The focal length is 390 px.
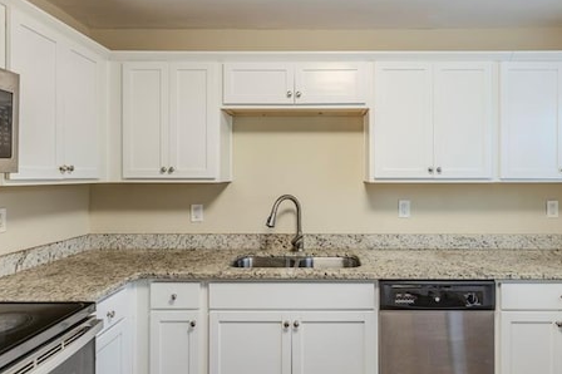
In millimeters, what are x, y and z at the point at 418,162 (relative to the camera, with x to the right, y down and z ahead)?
(871, -155, 2388)

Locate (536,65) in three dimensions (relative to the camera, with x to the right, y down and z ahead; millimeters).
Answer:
(1601, -758, 2293)

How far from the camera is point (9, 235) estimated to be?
2168 millimetres

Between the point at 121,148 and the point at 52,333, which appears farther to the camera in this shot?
the point at 121,148

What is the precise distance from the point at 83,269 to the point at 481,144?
8.06ft

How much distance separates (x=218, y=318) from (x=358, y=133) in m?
1.51

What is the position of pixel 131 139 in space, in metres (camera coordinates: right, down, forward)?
(-0.93, -0.30, 2.56)

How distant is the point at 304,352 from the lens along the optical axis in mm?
2139

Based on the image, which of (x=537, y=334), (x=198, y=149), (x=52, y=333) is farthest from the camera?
(x=198, y=149)

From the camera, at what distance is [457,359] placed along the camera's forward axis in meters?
2.04

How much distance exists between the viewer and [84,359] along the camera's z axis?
5.59ft

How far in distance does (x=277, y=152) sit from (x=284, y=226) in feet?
1.74

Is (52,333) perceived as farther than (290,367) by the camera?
No

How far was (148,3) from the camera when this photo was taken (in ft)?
8.08

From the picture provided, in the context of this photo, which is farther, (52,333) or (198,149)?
(198,149)

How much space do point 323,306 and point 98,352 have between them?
109 cm

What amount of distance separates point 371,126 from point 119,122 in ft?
5.21

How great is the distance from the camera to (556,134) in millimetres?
2288

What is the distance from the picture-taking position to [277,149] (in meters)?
2.80

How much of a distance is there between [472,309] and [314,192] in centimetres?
126

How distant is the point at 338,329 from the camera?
2.12 m

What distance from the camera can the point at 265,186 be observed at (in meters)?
2.82

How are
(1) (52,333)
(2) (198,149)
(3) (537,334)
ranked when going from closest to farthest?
(1) (52,333), (3) (537,334), (2) (198,149)
